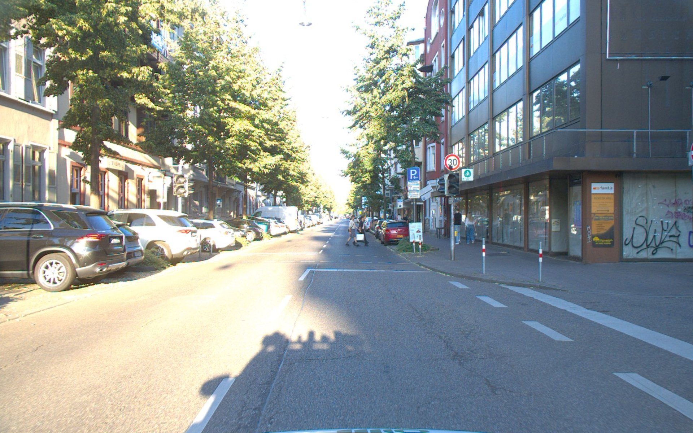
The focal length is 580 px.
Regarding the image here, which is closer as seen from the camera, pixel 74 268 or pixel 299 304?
pixel 299 304

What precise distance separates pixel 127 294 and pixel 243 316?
391 cm

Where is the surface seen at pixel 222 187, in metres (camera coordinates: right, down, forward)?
(-12.01, -2.30, 54.05)

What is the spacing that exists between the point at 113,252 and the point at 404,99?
20836 millimetres

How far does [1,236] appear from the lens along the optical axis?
39.8ft

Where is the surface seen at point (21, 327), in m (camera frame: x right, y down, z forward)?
(-4.57, 1.51, 8.06)

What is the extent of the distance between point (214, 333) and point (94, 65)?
38.7 feet

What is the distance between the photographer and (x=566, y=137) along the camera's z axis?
19.8 metres

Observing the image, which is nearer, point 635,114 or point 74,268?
point 74,268

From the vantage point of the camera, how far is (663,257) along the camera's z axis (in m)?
18.1

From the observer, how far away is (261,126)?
33.3 m

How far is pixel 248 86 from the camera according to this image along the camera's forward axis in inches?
1192

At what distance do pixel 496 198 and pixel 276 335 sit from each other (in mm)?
23594

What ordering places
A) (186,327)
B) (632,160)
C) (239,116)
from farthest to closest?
(239,116), (632,160), (186,327)

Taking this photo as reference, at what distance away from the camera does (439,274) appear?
53.9ft

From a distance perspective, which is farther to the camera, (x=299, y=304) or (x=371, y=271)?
(x=371, y=271)

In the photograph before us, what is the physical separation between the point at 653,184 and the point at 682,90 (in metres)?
2.90

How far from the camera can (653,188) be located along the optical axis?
18.2 m

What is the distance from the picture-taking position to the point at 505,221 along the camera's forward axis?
27.8 metres

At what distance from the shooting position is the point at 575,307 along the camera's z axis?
9.88 m

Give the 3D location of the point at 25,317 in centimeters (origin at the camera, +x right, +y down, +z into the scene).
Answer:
(-510, 156, 910)

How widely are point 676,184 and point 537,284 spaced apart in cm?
763

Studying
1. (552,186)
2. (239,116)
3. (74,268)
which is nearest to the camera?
(74,268)
